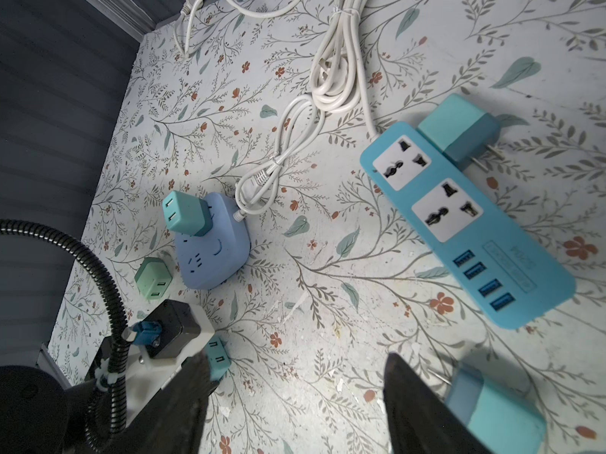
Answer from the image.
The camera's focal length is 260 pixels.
Q1. Looking at this photo, what's the depth of the point at (219,420) in inches?
A1. Depth: 11.4 in.

Q2. For this image, determine the depth of the teal power strip @ (465,224). (in inches)
A2. Somewhere near 7.1 in.

Q3. Does the camera see the point at (100,272) from a shorter distance than the seated plug @ (182,212)? (Y/N)
A3. Y

Q4. Could you check if the point at (567,188) is closer to the camera than 2.9 in? (Y/N)
A4. N

Q5. If you measured from the camera, would the point at (16,155) or the point at (531,58) be closer?
A5. The point at (531,58), it seems.

Q6. the camera and the point at (156,114) less than 10 in apart? (Y/N)
A6. N

Q7. depth of the point at (432,52)
(in inches)
A7. That's 9.6 in.

